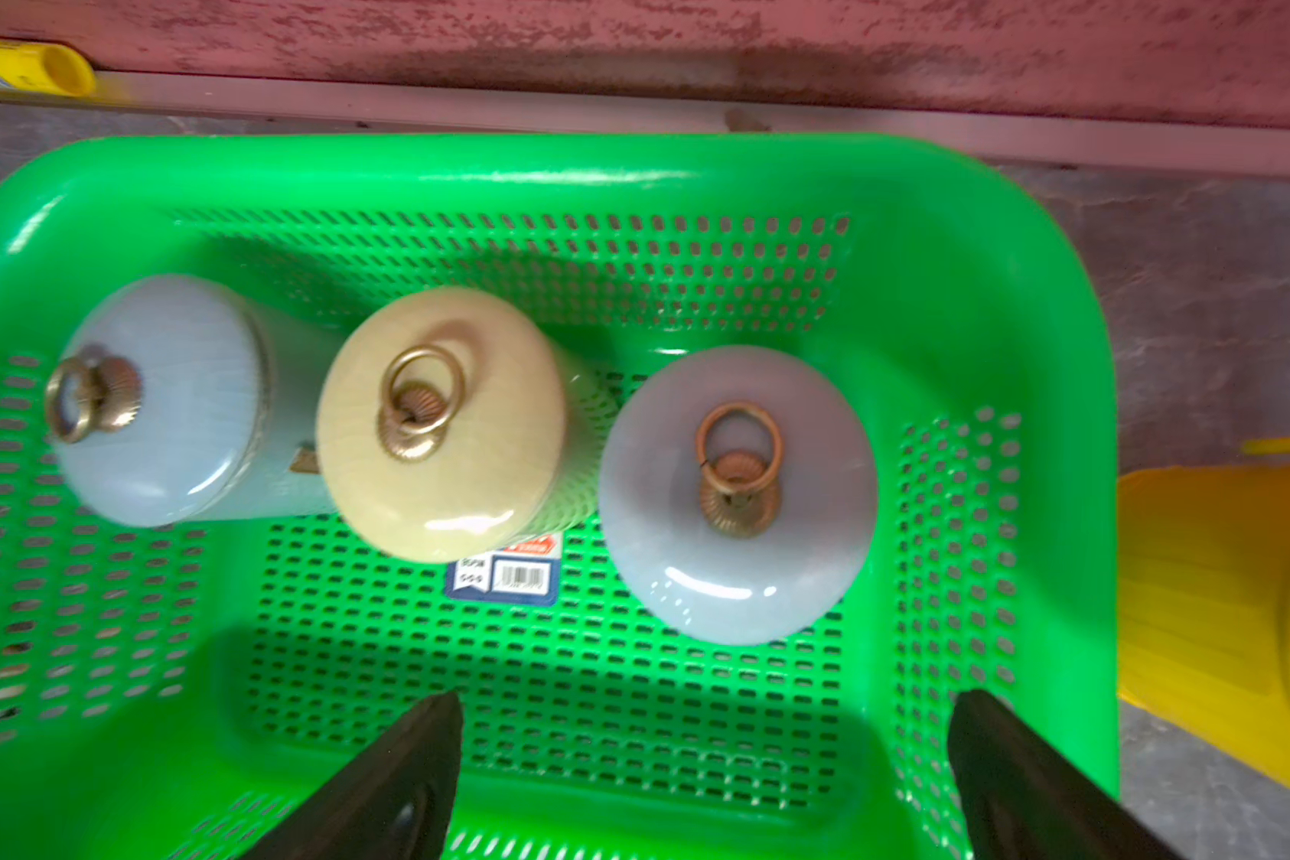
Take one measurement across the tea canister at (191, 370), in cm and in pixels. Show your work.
Real size ≈ 7.4 cm
Edges: (185, 519), (196, 278)
Size in pixels = √((196 − 185)² + (519 − 278)²) = 241 px
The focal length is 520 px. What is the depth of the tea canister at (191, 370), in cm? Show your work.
Distance = focal length × real size / size in pixels = 520 × 7.4 / 241 = 16.0 cm
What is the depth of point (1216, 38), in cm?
21.1
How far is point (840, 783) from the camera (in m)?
0.215
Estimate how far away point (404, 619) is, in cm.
24.3
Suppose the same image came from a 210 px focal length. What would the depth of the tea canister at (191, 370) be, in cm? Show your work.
Distance = focal length × real size / size in pixels = 210 × 7.4 / 241 = 6.4 cm
